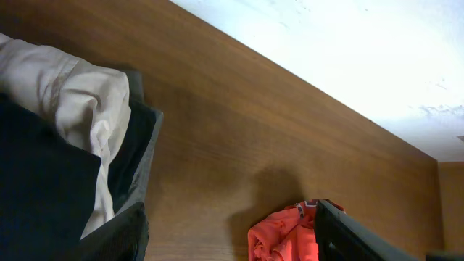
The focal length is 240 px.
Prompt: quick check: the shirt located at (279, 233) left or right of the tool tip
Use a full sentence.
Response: To grasp the shirt located at (279, 233), the jaws have to slide right.

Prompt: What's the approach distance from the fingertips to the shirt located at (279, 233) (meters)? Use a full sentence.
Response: The gripper's remaining advance to be level with the shirt located at (279, 233) is 0.211 m.

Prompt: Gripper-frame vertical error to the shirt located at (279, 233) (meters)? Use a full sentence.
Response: The TCP, moving up or down in the gripper's own frame to center on the shirt located at (279, 233), needs to go 0.261 m down.

